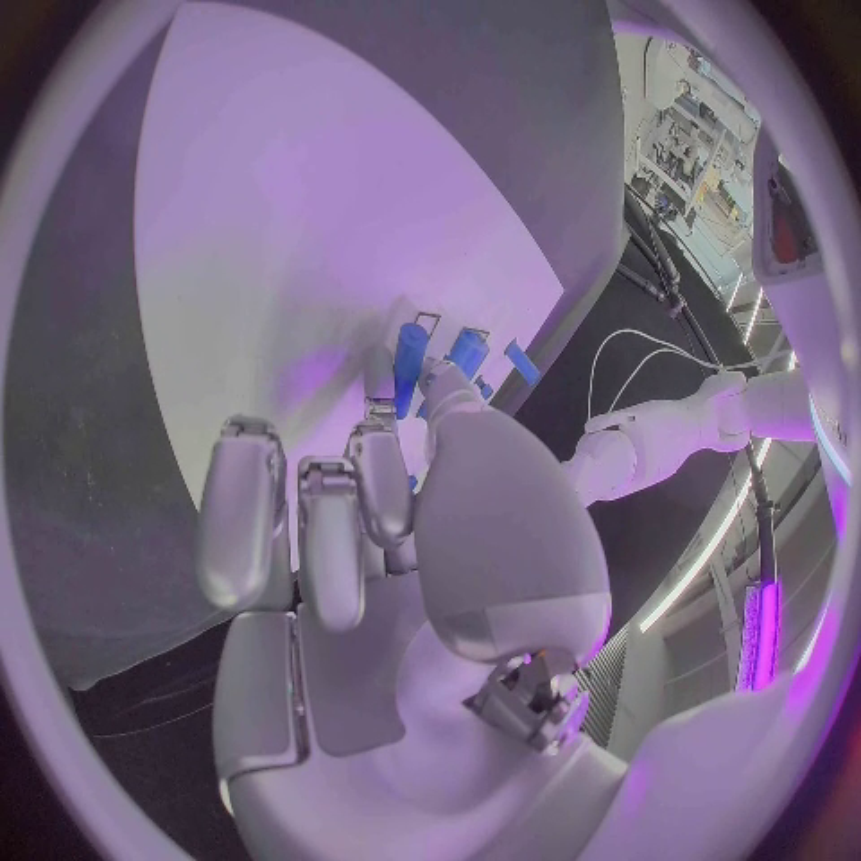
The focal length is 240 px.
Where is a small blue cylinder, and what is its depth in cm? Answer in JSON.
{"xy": [470, 348], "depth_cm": 14.9}
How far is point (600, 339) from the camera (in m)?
0.58
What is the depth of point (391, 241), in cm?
9.4
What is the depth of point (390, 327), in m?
0.13
